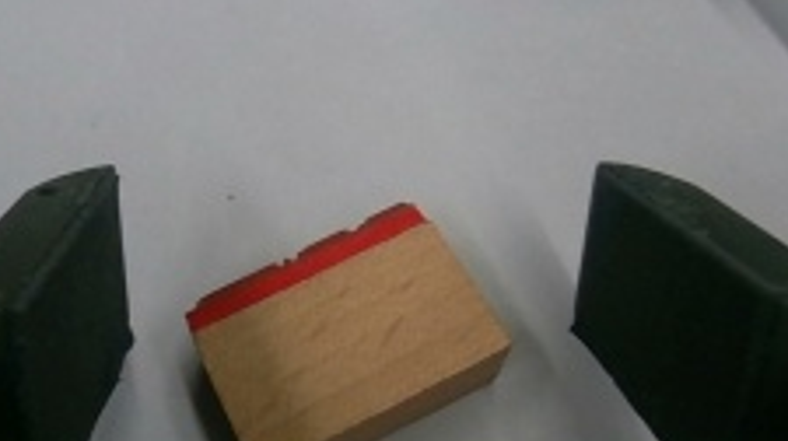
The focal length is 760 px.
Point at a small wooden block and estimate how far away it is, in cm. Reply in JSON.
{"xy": [348, 341], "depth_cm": 9.4}
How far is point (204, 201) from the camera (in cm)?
12.2
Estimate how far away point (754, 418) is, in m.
0.066
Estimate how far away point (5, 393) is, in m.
0.067
